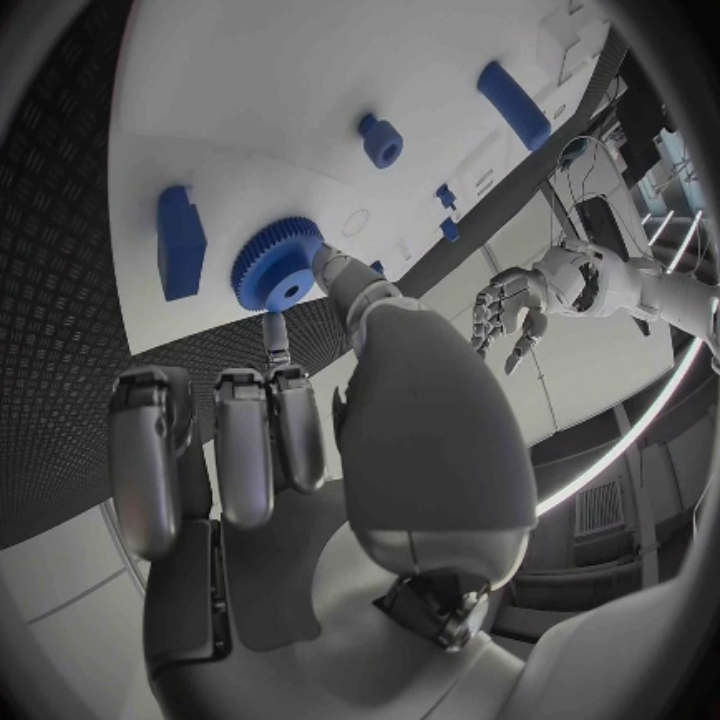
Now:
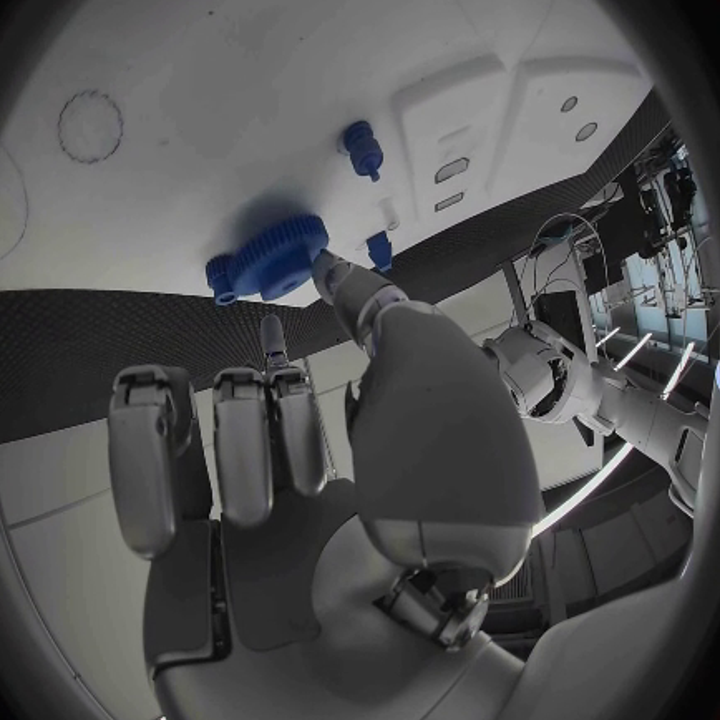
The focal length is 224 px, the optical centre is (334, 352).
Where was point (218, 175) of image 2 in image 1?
[390, 220]
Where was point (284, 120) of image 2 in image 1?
[418, 191]
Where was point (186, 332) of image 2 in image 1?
[328, 318]
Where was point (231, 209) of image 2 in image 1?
[389, 233]
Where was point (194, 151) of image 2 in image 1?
[385, 214]
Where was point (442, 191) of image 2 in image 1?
[482, 181]
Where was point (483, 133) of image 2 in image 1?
[499, 149]
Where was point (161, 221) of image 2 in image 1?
[360, 247]
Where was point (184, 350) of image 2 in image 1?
[318, 335]
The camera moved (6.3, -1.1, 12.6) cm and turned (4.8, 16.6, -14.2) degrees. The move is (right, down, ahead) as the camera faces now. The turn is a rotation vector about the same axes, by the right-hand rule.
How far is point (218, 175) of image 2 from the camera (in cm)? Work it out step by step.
Same point in image 1: (390, 220)
Lens distortion: too large to triangulate
Depth by eye ~ 7.7 cm
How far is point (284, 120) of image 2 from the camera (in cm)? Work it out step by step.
Same point in image 1: (418, 191)
Lens distortion: too large to triangulate
Depth by eye ~ 6.7 cm
